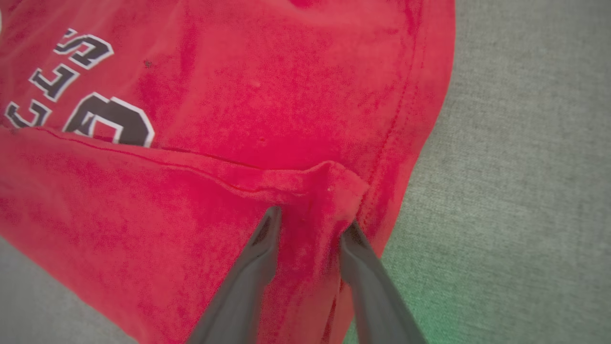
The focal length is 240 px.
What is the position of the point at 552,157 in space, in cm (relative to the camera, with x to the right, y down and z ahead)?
(11.3, -0.7, 10.2)

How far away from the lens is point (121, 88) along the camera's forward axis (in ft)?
0.443

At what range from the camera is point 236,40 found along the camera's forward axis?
4.83 inches

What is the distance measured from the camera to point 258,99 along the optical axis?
11.6cm

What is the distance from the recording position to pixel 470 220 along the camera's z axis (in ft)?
0.333

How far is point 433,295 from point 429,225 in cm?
2.9

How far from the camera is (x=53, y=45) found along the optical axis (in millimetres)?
171

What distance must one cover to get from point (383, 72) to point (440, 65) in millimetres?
27

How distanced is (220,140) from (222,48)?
51 mm

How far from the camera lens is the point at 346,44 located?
0.365 ft

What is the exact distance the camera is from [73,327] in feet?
0.432

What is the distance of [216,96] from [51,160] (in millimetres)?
114

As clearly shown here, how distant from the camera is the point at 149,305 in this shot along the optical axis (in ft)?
0.361

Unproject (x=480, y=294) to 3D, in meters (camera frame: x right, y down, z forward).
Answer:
(0.074, 0.051, 0.095)

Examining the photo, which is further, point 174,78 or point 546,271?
point 174,78

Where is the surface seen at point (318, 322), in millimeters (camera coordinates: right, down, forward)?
(6, 61, 94)

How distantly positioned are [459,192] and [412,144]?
31 millimetres

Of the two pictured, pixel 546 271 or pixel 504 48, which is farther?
pixel 504 48

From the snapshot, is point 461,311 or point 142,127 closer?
point 461,311

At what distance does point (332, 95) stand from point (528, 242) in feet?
0.347

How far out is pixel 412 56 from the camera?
0.354ft
